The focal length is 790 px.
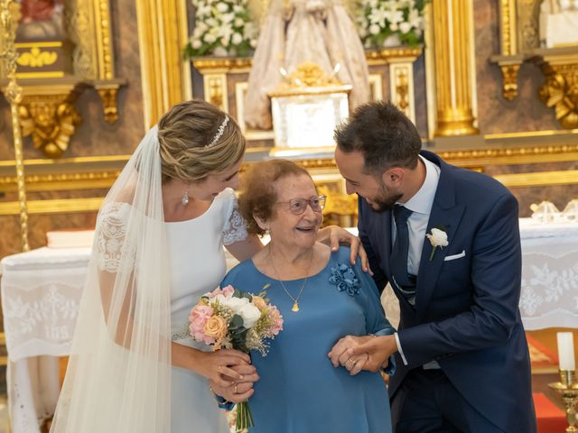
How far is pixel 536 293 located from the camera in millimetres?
4395

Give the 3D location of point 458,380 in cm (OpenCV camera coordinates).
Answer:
(63, 61, 294)

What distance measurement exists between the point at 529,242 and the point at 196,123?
2.38m

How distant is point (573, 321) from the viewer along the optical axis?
438cm

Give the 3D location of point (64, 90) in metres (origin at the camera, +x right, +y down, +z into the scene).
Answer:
(-2.01, -1.13, 7.11)

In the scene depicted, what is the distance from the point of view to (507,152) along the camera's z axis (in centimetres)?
727

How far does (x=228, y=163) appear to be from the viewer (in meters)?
2.82

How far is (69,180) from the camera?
7508mm

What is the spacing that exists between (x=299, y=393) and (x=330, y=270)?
453 mm

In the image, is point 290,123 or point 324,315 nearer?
point 324,315

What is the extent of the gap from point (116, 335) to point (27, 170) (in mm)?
5045

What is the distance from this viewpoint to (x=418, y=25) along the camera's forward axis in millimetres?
7316

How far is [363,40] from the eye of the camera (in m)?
7.46

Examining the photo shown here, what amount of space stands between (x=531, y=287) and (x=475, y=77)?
11.5 feet

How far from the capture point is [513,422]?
289 cm

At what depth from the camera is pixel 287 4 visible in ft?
22.2

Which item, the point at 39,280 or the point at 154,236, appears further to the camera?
the point at 39,280

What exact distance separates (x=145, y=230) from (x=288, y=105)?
376 centimetres

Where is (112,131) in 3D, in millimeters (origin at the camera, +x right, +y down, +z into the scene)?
(-1692, -818, 7602)

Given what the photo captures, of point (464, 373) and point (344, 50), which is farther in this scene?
point (344, 50)

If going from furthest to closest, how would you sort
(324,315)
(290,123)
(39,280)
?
(290,123) > (39,280) > (324,315)

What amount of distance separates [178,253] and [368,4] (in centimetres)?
483

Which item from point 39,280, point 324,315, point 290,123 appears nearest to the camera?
point 324,315
